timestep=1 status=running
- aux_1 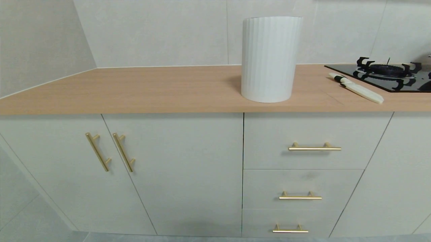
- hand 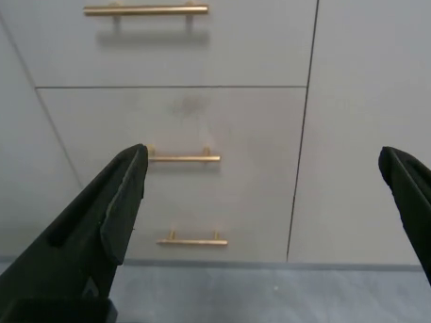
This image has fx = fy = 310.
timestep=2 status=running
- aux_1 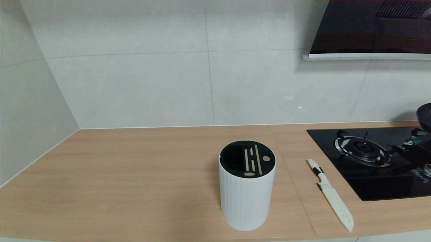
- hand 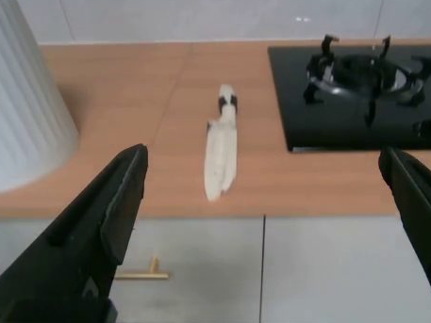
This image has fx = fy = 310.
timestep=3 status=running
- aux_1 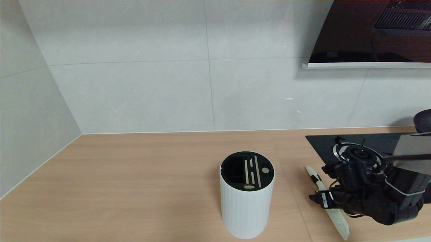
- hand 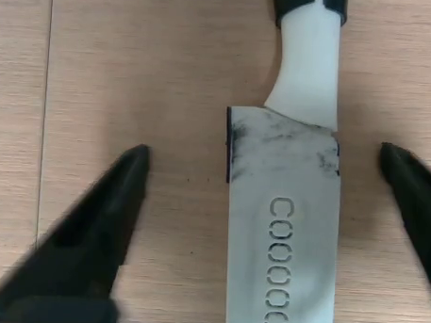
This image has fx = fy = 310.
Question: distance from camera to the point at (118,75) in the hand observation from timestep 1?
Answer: 479 millimetres

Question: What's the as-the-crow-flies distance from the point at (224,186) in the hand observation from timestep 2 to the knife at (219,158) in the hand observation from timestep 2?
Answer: 36 millimetres

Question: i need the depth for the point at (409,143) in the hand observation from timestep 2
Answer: 397 millimetres

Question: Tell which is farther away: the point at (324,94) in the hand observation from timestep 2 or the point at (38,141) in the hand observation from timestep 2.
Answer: The point at (324,94) in the hand observation from timestep 2

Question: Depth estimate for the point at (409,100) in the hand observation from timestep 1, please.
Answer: 472 millimetres

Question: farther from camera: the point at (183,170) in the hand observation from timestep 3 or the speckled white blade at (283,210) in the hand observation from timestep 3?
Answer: The point at (183,170) in the hand observation from timestep 3

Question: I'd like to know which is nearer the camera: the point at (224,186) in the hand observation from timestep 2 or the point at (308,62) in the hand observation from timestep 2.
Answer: The point at (224,186) in the hand observation from timestep 2

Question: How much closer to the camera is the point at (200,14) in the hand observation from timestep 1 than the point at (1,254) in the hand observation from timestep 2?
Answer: 89 millimetres

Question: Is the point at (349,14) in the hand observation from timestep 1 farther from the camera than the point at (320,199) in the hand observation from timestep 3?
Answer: Yep

